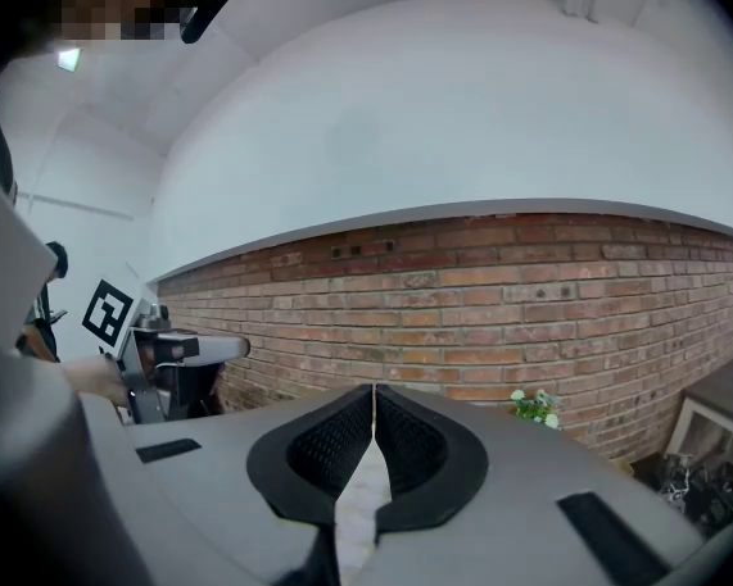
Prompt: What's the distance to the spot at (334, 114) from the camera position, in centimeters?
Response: 53.9 cm

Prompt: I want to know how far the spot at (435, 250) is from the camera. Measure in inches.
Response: 22.0 in

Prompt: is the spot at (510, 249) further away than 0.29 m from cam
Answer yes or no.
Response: yes

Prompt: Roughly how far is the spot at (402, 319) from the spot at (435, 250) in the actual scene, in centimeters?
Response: 23.8 cm

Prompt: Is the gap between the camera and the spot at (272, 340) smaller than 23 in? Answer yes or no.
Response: no

